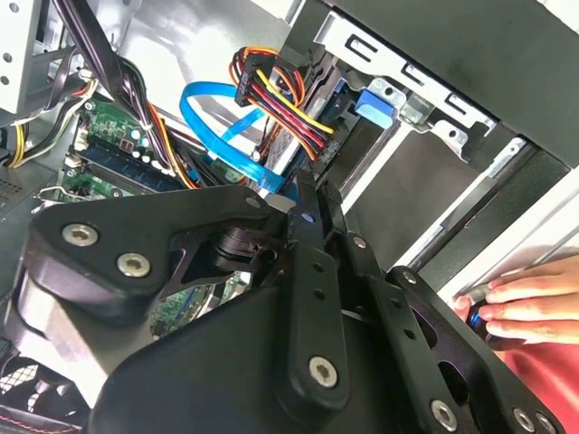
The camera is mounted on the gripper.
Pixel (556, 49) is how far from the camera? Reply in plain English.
Relative to the camera, pixel (556, 49) sits at a depth of 5.0 inches.
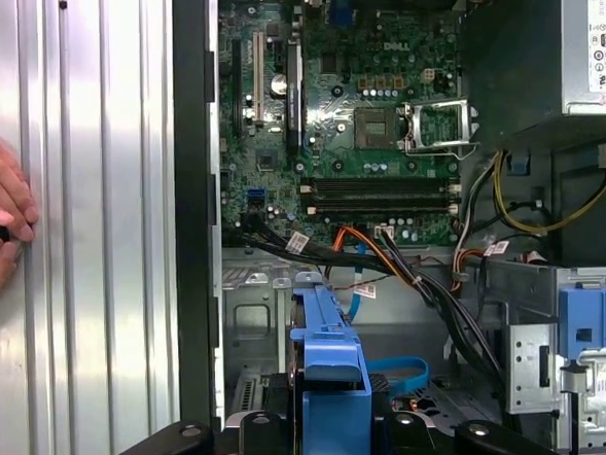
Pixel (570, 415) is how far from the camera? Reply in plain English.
Relative to the camera, pixel (570, 415) sits at a depth of 10.9 inches.
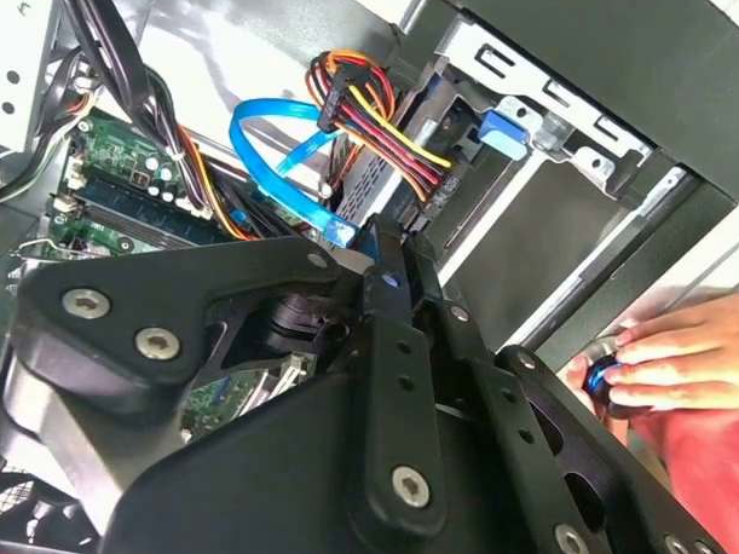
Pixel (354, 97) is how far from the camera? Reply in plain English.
Relative to the camera, pixel (354, 97) sits at a depth of 6.4 inches.
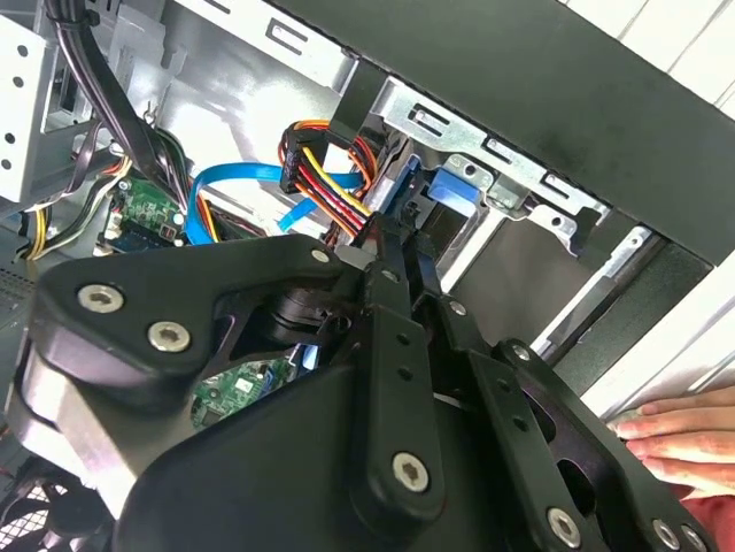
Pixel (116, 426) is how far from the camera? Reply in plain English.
Relative to the camera, pixel (116, 426) sits at a depth of 2.6 inches.
